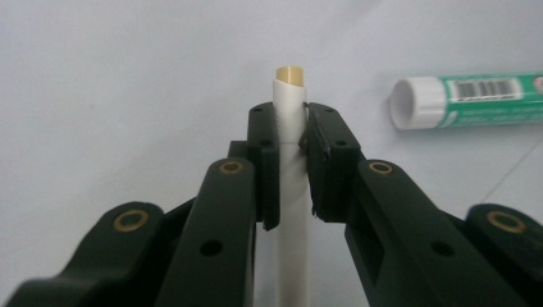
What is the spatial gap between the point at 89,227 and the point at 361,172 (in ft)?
0.419

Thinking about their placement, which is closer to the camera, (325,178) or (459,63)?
(325,178)

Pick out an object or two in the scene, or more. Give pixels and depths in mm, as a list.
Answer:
- slim white stick (290, 166): 97 mm

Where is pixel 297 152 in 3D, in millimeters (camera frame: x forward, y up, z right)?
(98, 0, 9)

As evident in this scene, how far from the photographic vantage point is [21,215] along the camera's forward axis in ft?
0.429

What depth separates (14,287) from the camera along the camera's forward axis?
12.5cm

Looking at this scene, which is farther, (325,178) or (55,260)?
(55,260)

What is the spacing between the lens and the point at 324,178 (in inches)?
3.23

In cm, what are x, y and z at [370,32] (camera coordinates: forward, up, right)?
(15.4, 6.7, 5.5)

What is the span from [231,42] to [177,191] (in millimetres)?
83

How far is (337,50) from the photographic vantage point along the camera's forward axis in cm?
15.2

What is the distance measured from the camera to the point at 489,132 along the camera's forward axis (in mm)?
146

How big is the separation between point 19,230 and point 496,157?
238 mm

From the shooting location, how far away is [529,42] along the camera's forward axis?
0.511 ft

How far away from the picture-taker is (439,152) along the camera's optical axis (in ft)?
0.470

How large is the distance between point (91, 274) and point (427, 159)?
14.7 centimetres

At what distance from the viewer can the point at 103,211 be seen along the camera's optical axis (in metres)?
0.132

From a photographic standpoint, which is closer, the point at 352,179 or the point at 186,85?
the point at 352,179
